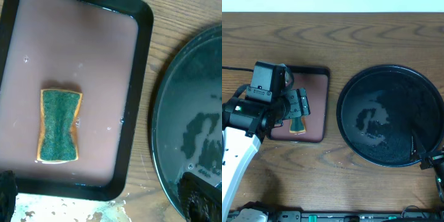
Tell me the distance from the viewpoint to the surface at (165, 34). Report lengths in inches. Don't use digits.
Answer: Thirteen inches
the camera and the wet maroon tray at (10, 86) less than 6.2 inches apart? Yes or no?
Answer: No
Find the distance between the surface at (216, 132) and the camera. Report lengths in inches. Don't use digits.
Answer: Fourteen inches
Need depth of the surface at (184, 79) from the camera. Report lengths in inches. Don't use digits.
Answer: Thirteen inches
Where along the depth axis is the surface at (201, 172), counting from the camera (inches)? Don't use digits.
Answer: Thirteen inches
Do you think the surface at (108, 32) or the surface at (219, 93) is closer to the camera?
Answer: The surface at (108, 32)
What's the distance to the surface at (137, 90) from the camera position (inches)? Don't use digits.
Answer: Eleven inches
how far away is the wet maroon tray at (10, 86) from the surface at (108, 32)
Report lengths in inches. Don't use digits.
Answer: Six inches
